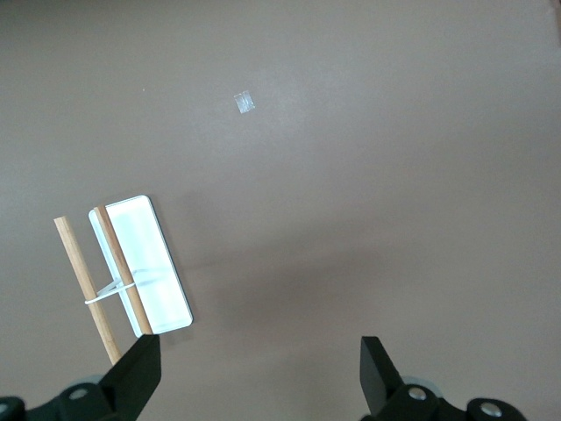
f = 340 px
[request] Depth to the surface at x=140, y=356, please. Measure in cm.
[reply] I'd estimate 13.2 centimeters.
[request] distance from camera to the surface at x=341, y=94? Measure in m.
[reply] The camera is 0.537 meters from the surface at x=341, y=94.
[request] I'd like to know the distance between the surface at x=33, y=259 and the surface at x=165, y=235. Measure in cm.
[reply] Just about 23.5 centimeters.
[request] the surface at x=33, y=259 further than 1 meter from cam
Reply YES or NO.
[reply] NO.
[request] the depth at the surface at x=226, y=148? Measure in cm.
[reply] Estimated at 55.1 centimeters.
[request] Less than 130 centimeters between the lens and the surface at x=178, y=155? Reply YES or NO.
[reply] YES.
